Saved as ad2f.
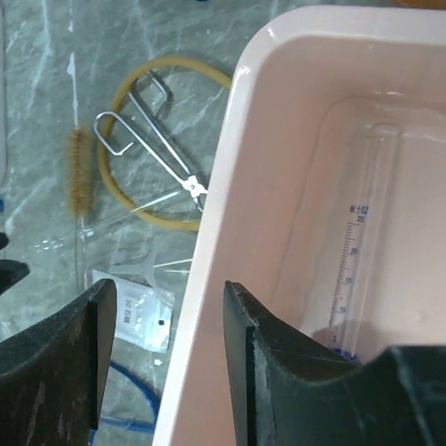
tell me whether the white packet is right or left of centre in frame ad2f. left
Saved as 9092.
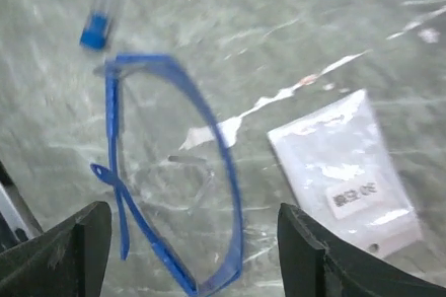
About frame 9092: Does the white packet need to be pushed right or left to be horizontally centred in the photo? left
